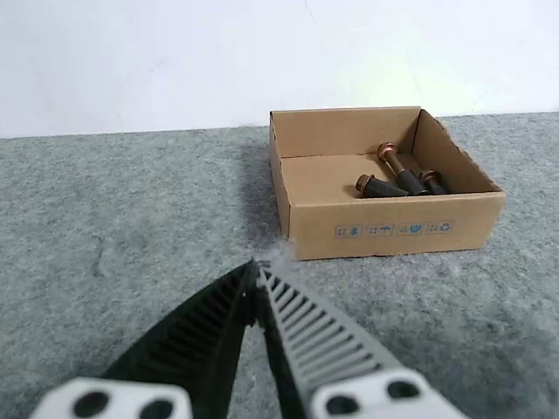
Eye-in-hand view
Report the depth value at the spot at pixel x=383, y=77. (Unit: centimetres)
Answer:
about 45.5 centimetres
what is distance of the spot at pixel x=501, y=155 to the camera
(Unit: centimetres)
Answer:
about 41.6 centimetres
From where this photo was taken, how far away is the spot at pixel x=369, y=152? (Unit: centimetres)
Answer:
about 41.1 centimetres
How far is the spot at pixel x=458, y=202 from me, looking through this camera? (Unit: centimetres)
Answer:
about 26.9 centimetres
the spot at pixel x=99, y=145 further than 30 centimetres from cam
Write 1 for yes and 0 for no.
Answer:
1
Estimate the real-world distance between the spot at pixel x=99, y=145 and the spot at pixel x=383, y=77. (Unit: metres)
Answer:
about 0.328 metres
